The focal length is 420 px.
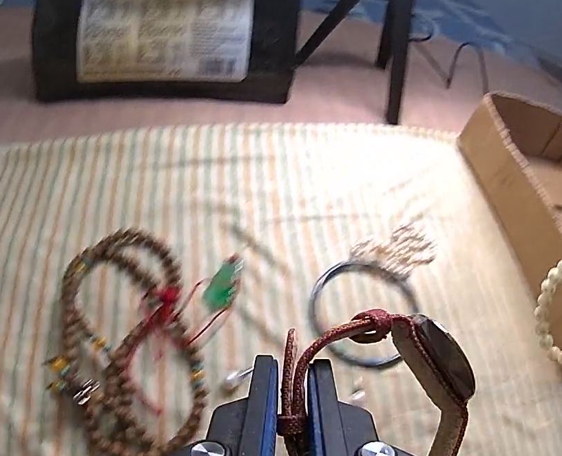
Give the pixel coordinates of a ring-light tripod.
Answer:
(397,6)

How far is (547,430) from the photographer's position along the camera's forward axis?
0.709 ft

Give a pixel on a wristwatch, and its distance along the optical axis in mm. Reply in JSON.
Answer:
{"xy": [440, 372], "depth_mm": 111}

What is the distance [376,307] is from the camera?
9.99 inches

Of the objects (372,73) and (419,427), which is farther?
(372,73)

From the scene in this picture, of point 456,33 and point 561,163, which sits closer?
point 561,163

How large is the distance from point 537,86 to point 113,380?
70.1cm

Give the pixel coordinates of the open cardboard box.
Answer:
(558, 214)

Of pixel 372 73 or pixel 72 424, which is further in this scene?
pixel 372 73

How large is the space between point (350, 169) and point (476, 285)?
0.430ft

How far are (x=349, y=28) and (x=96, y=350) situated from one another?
502 millimetres

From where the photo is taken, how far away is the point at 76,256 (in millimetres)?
231

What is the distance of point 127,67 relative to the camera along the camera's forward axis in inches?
12.79

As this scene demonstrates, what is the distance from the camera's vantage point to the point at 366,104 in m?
0.408

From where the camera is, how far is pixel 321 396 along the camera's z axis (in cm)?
9.2

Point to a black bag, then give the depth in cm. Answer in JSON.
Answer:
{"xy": [164, 23], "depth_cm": 32.0}

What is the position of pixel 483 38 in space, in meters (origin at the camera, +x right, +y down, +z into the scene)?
(0.380, -0.371, 0.688)

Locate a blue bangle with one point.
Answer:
(343,298)

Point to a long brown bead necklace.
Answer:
(121, 351)

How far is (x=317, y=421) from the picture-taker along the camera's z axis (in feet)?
0.275

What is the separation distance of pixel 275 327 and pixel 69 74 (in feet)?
0.901

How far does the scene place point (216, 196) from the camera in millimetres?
286

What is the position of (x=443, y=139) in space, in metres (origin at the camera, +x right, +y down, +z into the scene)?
(0.158, -0.089, 0.388)
